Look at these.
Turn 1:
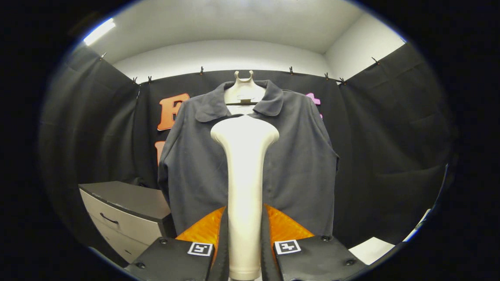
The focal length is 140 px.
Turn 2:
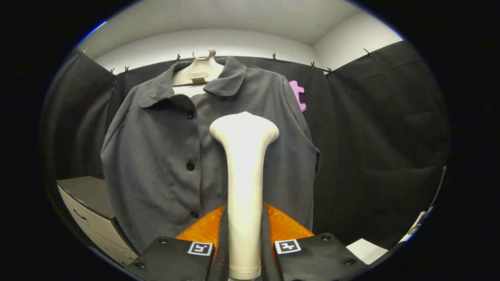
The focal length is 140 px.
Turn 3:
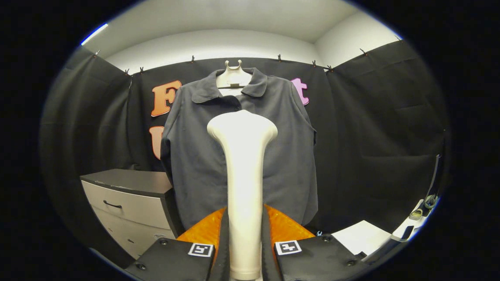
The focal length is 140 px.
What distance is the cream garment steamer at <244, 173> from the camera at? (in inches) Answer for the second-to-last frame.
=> 5.4
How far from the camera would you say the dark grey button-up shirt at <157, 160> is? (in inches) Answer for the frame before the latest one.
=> 8.5
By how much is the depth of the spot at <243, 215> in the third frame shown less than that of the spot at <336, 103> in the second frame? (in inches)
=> 35.2
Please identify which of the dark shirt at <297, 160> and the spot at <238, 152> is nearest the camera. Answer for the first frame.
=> spot at <238, 152>
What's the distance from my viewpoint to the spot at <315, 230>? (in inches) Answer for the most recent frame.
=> 41.4
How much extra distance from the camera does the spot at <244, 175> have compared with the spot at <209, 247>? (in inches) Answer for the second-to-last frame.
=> 3.1
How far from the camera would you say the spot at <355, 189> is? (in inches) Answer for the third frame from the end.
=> 33.8
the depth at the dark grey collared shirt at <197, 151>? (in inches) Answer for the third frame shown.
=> 14.4
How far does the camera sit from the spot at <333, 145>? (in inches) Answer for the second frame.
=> 37.4
